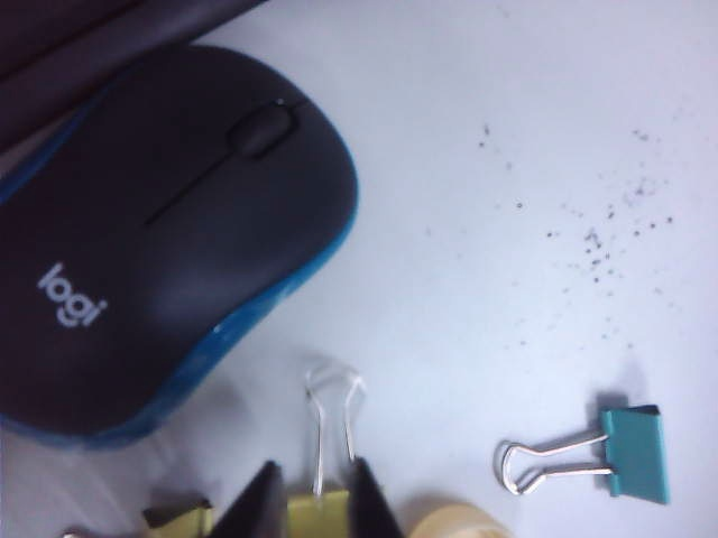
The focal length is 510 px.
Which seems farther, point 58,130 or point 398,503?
point 398,503

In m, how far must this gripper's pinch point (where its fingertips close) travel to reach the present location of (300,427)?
0.038

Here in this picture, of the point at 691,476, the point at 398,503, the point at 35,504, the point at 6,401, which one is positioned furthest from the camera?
the point at 691,476

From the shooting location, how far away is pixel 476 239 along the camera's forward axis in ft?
0.479

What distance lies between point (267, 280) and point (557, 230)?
92mm

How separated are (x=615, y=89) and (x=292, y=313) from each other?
12.1 centimetres

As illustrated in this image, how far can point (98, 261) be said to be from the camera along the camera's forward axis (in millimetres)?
88

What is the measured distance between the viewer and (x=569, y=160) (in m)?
0.154

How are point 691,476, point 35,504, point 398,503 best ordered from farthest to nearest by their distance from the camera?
point 691,476 → point 398,503 → point 35,504

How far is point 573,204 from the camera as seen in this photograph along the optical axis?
0.154m

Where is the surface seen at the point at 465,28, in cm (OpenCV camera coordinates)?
(2.8, -7.0, 14.8)

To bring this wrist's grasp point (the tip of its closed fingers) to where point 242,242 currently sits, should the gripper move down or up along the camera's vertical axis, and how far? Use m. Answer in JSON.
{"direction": "up", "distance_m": 0.043}

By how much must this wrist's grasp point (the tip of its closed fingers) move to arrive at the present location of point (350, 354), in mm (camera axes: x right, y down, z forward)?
(4, -15, 41)

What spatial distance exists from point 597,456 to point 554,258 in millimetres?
60

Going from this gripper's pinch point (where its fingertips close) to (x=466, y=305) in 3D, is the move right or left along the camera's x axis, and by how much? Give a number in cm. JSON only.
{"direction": "right", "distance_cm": 3.7}

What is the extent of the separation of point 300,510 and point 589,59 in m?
0.154

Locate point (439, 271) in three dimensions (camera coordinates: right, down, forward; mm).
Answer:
(20, 0, 143)

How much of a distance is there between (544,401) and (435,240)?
5.7cm

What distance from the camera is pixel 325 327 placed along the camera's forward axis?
13.4 cm

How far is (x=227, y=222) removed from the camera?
0.098 meters

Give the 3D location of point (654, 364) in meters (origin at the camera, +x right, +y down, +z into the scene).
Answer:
(0.089, 0.029, 0.159)

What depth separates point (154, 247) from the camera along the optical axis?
9.2 cm

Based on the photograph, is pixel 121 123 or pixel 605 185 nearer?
pixel 121 123

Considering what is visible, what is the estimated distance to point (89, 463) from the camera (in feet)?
0.393

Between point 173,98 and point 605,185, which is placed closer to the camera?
point 173,98

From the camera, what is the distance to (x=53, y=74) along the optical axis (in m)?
0.101

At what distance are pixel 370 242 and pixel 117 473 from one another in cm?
8.4
